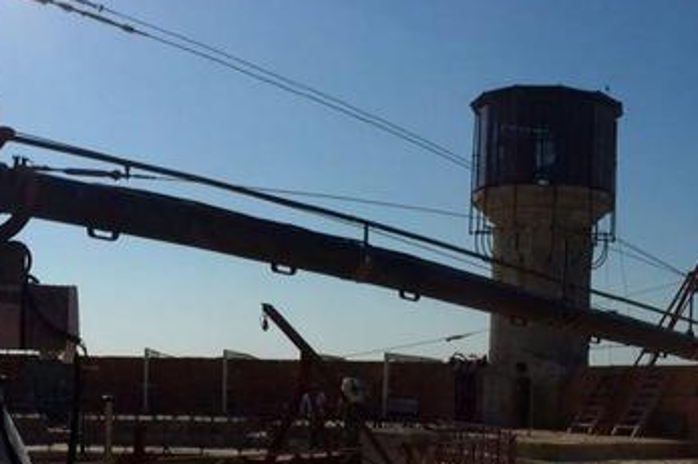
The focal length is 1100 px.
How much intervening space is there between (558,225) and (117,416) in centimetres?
1349

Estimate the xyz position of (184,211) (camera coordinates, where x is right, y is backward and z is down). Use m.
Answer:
(-1.26, -8.46, -0.15)

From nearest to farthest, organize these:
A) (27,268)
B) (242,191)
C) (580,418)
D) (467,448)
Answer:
(27,268)
(242,191)
(467,448)
(580,418)

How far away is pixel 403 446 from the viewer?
2066cm

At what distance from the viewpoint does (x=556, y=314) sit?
42.7 feet

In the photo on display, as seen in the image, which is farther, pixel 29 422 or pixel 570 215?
pixel 570 215

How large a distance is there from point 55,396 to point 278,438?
17.0 metres

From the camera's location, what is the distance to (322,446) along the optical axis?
75.2ft

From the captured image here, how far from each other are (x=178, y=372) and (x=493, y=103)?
12.5 metres

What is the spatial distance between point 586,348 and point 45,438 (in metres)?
16.5

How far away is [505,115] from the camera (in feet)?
109

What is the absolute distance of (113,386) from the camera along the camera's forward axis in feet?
105

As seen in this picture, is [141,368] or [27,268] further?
[141,368]

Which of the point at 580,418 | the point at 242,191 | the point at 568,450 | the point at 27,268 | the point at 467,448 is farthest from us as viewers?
the point at 580,418

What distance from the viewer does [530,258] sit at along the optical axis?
31825mm

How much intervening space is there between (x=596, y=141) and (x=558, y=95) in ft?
5.93

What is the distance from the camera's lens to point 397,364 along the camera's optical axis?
3272 cm

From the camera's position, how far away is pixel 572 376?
31.6 meters

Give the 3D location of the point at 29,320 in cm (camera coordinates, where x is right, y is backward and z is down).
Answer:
(-197, -680, 54)

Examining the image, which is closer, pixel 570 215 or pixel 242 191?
pixel 242 191

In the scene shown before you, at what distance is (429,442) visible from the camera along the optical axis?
67.8ft

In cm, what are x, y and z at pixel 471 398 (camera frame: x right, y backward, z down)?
(352, -3162, 479)

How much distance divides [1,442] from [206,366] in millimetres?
26299
